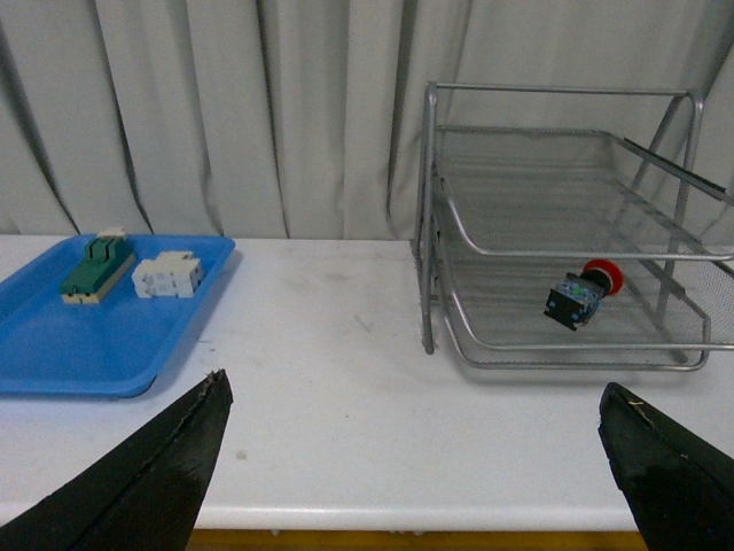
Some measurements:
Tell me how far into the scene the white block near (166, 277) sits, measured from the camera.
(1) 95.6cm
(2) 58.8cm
2
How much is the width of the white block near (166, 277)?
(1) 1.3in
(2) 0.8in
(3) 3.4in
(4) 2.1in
3
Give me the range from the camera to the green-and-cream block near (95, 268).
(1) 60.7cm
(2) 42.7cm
1
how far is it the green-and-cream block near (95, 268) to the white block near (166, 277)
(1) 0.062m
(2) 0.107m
2
